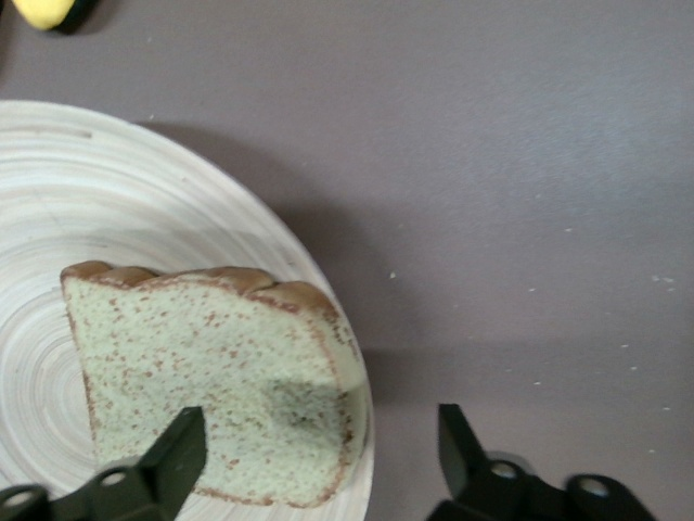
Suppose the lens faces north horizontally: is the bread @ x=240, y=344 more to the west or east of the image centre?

west

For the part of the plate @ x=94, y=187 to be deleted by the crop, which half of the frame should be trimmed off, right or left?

left

